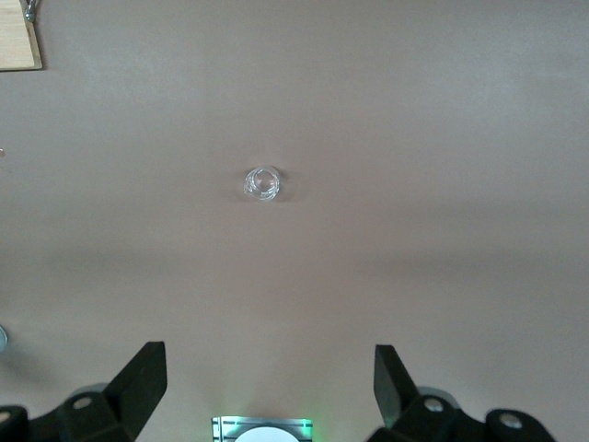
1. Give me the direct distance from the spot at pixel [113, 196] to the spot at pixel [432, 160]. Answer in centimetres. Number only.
50.6
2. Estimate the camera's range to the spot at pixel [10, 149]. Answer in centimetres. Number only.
55.4
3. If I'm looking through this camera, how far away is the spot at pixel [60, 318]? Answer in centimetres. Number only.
63.6
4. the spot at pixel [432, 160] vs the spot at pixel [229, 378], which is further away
spot at pixel [229, 378]
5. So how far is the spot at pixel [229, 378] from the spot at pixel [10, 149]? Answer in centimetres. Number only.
53.0
